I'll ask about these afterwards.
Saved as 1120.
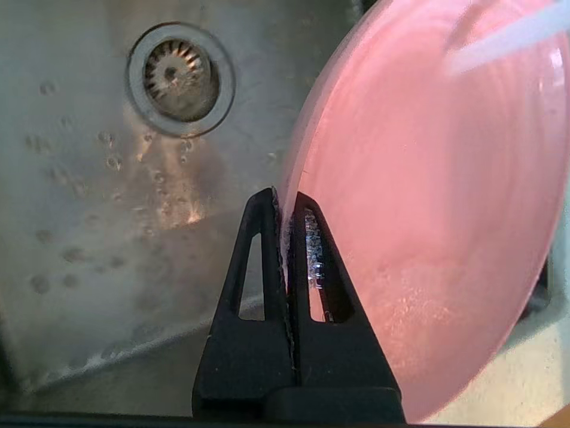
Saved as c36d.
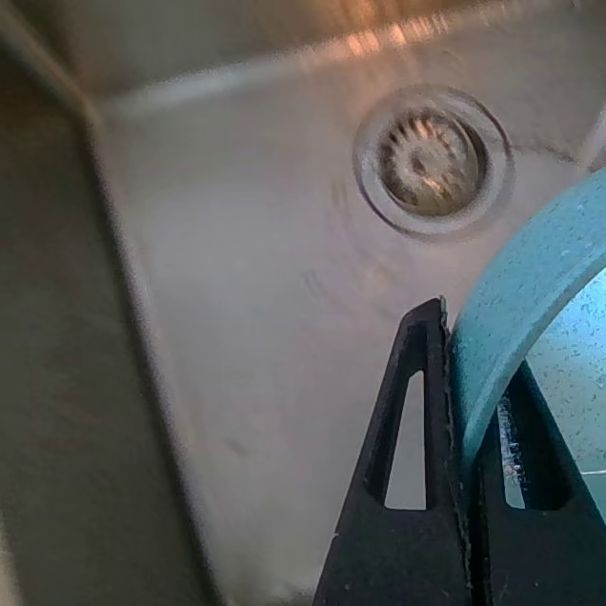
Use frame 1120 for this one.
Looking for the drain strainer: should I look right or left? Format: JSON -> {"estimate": "left"}
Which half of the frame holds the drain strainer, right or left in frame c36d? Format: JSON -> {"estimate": "right"}
